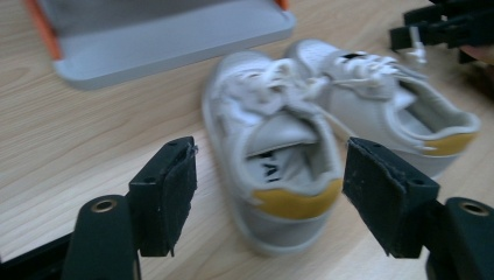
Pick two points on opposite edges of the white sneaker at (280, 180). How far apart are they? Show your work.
Physical size ≈ 15.3 cm
Opposite edges: (253, 51), (296, 251)
Size in pixels = √((296 − 253)² + (251 − 51)²) = 205 px
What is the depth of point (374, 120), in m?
0.174
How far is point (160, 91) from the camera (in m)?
0.223
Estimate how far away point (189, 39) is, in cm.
25.2
